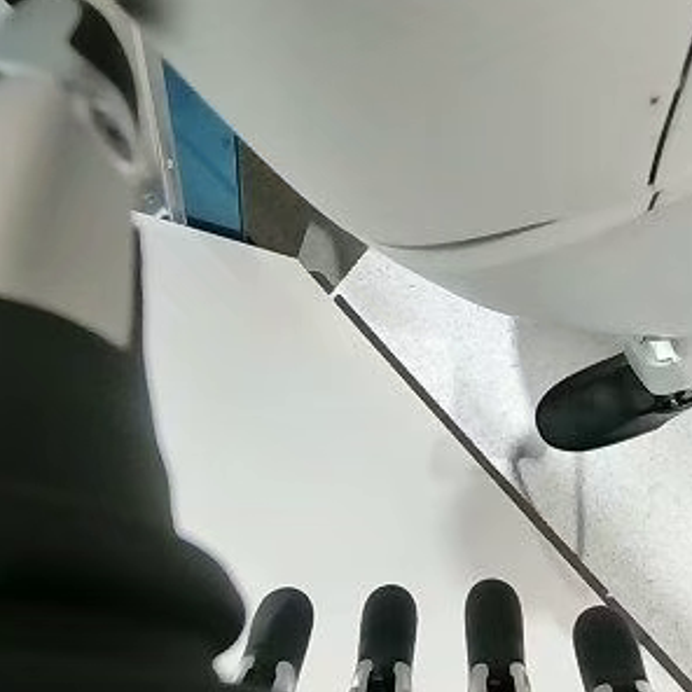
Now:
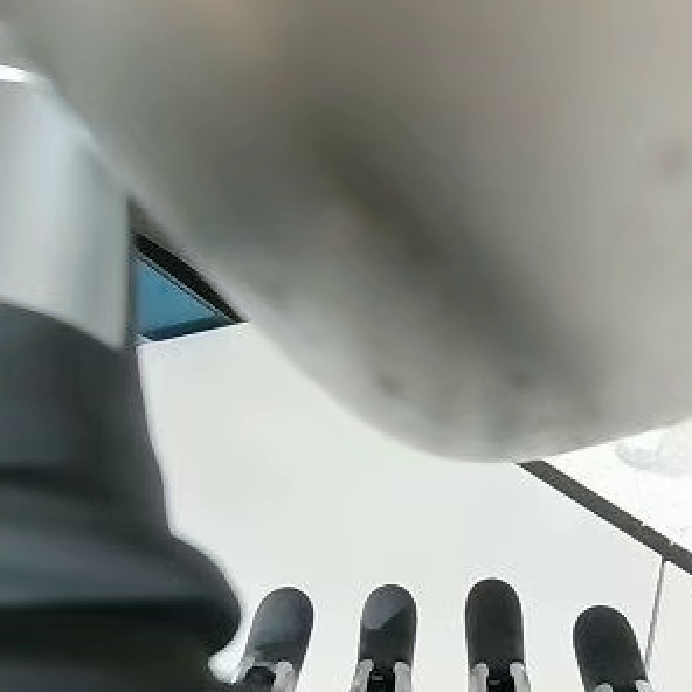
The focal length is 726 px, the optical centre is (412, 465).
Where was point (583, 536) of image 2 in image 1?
[548, 566]
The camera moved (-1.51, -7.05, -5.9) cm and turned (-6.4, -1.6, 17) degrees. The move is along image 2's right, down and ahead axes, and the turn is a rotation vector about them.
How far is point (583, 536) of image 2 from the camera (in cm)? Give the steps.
Same point in image 1: (548, 566)
Lens distortion: small
Without the rotation = (548, 566) rotated by (6.4, 1.6, -17) degrees = (580, 439)
Parallax in y = 439 - 536 = -97 px
Pixels from centre = 439 - 465 = -26 px
Depth = (focal length * move down - pixels from centre * move ahead) / parallax = (726 * (-7.05) - (-26) * (-5.9)) / (-97) = (-5118.3 - 153.4) / (-97) = -5271.7 / (-97) = 54.3 cm
